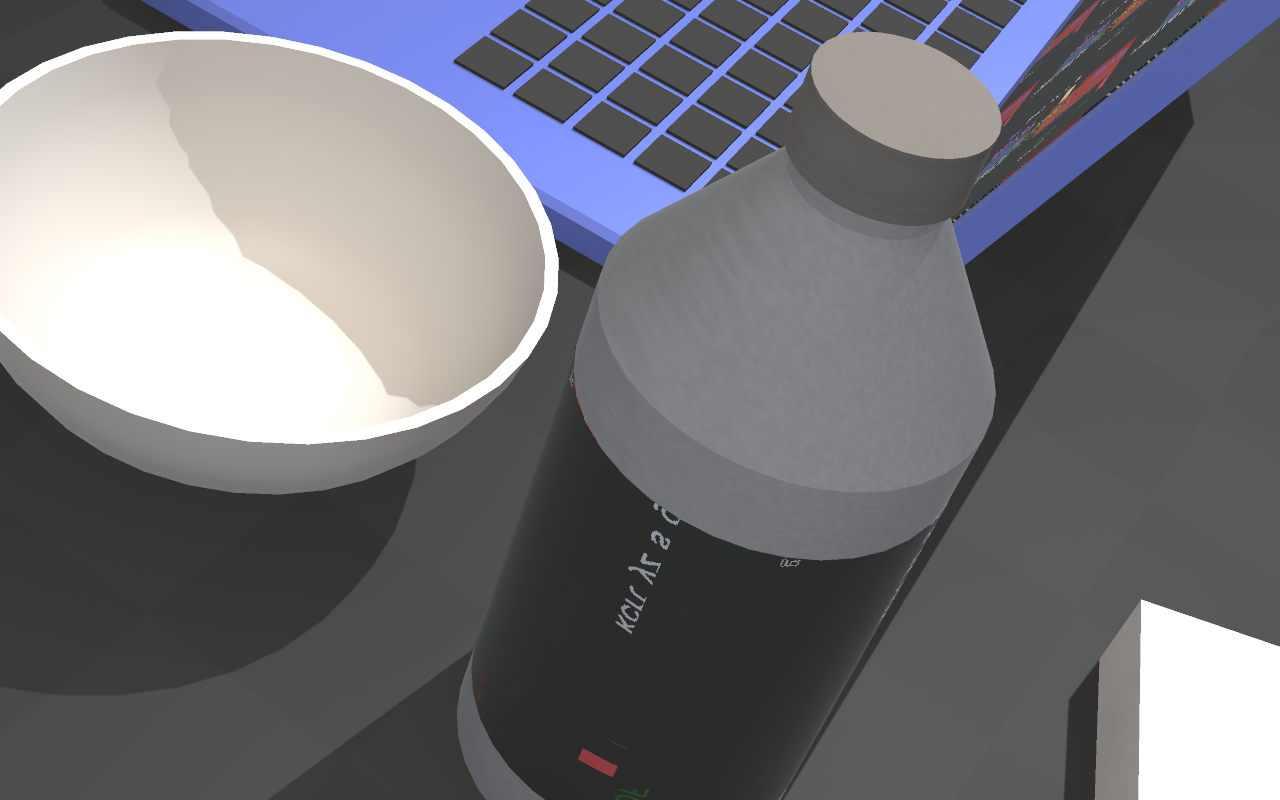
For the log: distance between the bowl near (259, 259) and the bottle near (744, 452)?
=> 202 mm
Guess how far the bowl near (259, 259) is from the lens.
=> 472 mm
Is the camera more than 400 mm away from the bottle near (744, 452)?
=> no
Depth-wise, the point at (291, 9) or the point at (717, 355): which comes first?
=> the point at (717, 355)
